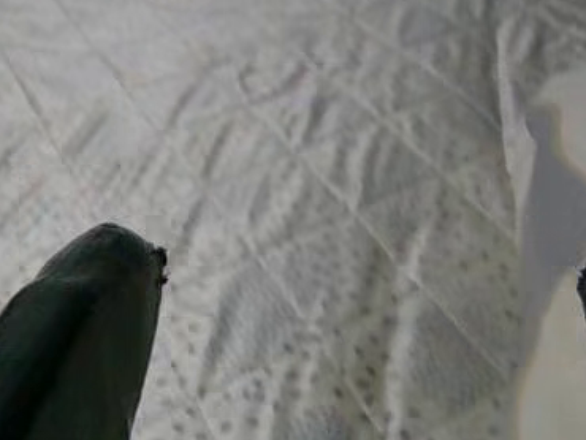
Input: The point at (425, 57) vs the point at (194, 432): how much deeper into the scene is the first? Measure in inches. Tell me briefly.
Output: Close to 11.5 in.
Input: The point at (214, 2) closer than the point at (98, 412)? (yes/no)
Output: no
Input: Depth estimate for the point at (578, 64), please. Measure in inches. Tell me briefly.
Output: The camera is 27.5 in from the point at (578, 64).
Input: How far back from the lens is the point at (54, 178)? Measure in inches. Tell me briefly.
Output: That's 25.3 in.
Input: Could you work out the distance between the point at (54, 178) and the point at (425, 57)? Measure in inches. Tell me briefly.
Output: Estimated: 16.6 in.
